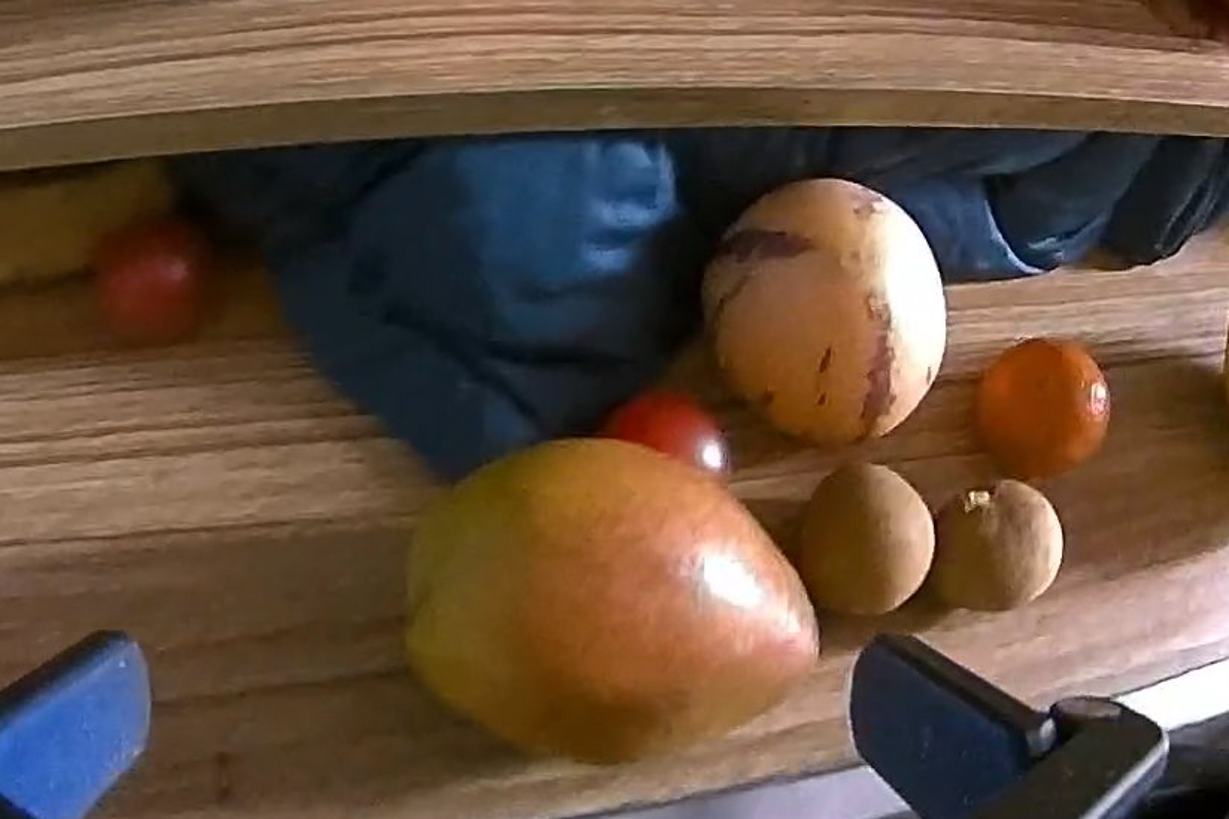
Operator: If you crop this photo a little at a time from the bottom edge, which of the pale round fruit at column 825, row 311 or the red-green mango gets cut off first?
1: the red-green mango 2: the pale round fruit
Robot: 1
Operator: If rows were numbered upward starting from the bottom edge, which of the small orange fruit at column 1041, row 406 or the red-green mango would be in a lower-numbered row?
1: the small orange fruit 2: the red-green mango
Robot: 2
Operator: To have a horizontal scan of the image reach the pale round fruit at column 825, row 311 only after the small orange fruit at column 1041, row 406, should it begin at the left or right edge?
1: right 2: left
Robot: 1
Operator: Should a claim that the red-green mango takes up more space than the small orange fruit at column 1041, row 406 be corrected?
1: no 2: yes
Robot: 1
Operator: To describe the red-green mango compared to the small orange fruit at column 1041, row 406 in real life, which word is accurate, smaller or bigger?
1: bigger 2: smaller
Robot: 1
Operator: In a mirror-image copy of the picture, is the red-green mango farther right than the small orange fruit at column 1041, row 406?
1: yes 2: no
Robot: 1
